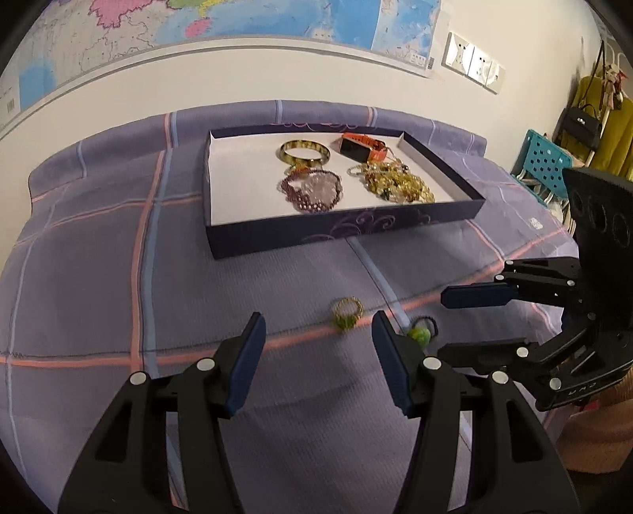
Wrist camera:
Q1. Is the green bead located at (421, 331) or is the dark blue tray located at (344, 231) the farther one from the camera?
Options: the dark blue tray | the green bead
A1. the dark blue tray

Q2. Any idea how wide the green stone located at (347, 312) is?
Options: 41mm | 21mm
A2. 21mm

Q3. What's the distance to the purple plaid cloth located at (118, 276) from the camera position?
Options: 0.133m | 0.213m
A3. 0.133m

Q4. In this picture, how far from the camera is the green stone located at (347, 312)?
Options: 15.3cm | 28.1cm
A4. 15.3cm

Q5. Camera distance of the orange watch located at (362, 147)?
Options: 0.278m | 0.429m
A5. 0.278m

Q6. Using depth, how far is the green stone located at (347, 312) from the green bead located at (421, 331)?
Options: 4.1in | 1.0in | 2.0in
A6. 2.0in

